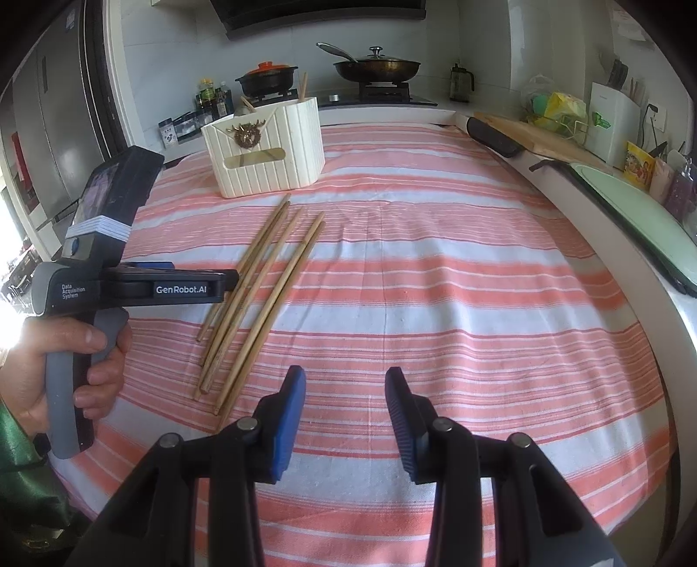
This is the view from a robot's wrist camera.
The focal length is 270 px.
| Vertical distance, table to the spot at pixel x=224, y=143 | 88mm |
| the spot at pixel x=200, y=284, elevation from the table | 51mm |
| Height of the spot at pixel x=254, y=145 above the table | 74mm |
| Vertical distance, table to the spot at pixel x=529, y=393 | 0mm |
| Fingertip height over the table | 32mm |
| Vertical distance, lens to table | 153mm |
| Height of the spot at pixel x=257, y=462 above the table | 79mm |
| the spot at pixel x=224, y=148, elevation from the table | 80mm |
